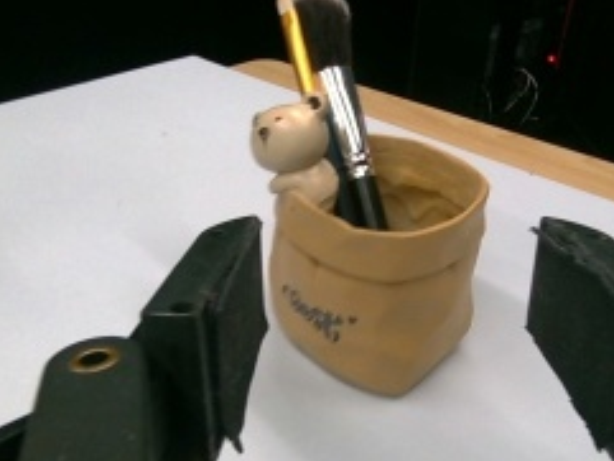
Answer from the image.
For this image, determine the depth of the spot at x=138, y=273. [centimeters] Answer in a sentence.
The spot at x=138, y=273 sits 28.7 centimeters from the camera.
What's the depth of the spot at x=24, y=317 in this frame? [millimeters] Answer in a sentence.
The camera is separated from the spot at x=24, y=317 by 264 millimeters.
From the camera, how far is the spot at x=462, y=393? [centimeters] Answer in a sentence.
The spot at x=462, y=393 has a depth from the camera of 21.0 centimeters.
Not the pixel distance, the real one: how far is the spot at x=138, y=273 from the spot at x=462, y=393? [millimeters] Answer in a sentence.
Between the spot at x=138, y=273 and the spot at x=462, y=393, the distance is 169 millimeters.
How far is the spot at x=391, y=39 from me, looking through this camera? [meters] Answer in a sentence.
From the viewpoint of this photo, the spot at x=391, y=39 is 1.424 meters away.
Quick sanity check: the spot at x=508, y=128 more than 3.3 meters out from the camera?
Nope.
